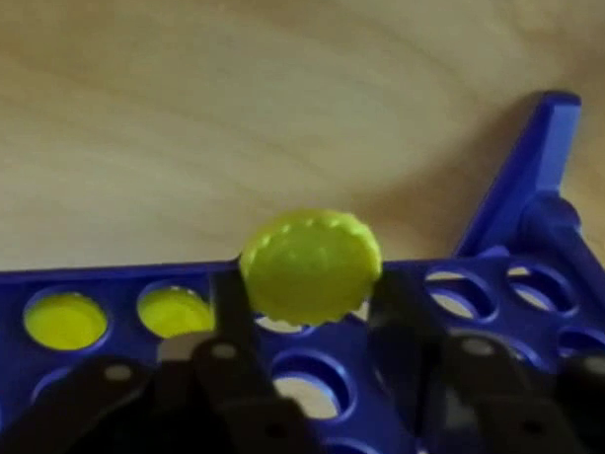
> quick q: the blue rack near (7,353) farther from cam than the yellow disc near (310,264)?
yes
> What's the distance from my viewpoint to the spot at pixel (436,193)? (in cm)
I'd say 33.4 centimeters.
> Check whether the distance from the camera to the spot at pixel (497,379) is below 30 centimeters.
yes
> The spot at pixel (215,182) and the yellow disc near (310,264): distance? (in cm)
~12.4 centimeters
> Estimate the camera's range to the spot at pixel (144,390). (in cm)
Somewhere near 11.3 centimeters.
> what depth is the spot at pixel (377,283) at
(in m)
Somewhere near 0.168 meters.
